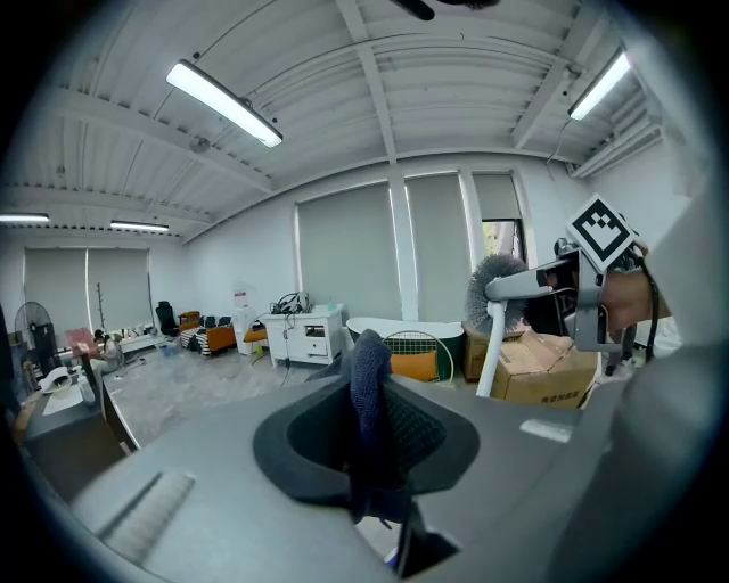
The estimated depth of point (240, 375) from the camera is 1.89 metres.
The estimated depth of point (333, 204) from the camera is 2.36 metres.
The estimated depth of point (485, 227) from the camera is 2.25 metres.
The estimated depth of point (426, 208) from the camera is 2.13 metres.
The estimated depth of point (507, 272) from the camera is 0.18 metres.
